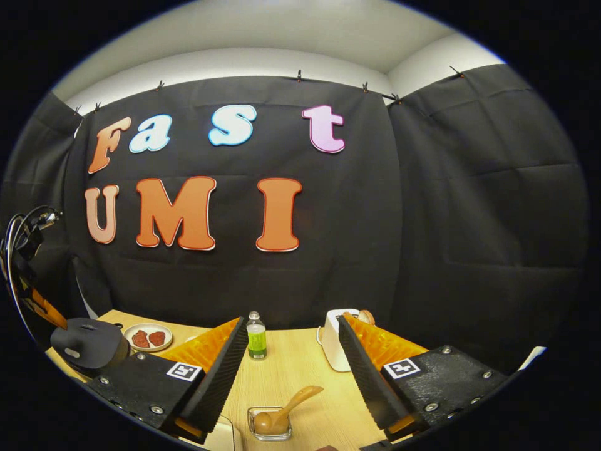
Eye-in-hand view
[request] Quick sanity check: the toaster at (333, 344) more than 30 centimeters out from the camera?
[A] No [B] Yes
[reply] [B] Yes
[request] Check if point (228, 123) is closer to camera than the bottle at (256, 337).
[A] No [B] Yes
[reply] [A] No
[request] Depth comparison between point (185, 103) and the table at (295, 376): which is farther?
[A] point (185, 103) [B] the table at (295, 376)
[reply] [A] point (185, 103)
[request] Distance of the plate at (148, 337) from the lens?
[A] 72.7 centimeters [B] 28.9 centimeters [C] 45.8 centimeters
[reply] [C] 45.8 centimeters
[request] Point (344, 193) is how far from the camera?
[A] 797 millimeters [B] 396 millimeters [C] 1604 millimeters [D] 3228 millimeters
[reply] [A] 797 millimeters
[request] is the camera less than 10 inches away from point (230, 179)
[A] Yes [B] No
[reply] [B] No
